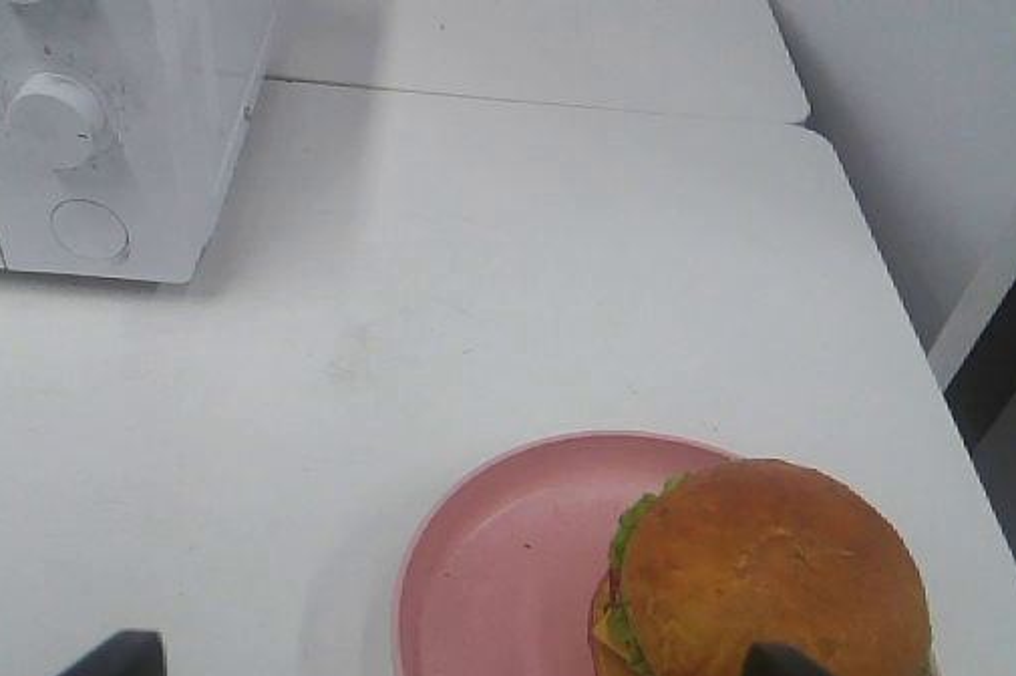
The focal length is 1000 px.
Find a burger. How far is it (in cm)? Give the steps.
Position in the image: (765, 604)
Opposite edges: (597, 665), (913, 556)
Span in pixels = sqrt((913 - 597)^2 + (665 - 556)^2) = 334 px
Physical span ≈ 11.1 cm
Distance = focal length * physical span / span in pixels = 1000 * 11.1 / 334 = 33.2 cm
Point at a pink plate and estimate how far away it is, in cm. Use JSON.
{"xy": [503, 662], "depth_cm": 38.7}
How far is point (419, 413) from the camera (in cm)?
48.6
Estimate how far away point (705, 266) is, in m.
0.583
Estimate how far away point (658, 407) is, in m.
0.501
